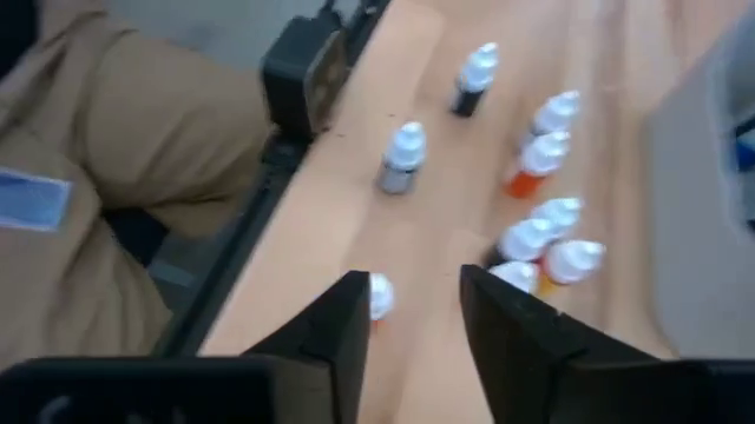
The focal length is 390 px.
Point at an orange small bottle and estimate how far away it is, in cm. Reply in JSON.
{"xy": [540, 158], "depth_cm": 19.5}
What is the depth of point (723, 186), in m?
0.174
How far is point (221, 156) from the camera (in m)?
0.516
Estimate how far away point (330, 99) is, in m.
0.219
